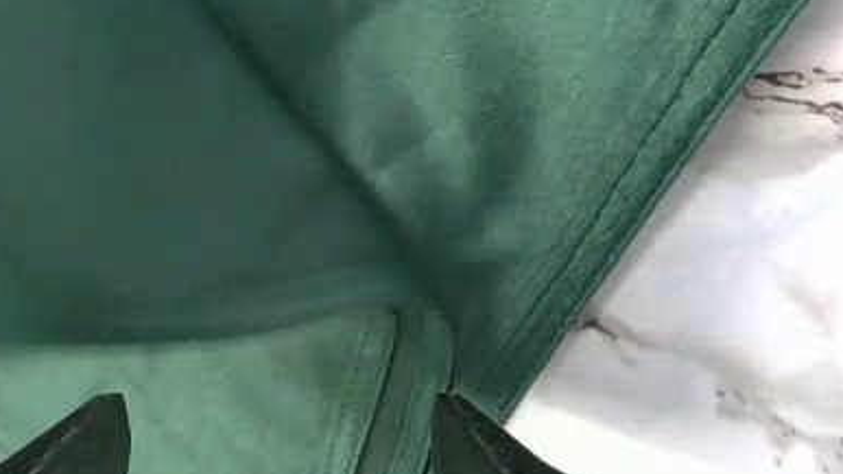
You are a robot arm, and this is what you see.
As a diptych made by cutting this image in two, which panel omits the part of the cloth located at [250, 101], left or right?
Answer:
right
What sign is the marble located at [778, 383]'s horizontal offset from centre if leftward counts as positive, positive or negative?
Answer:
negative
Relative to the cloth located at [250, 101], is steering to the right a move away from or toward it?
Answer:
away from
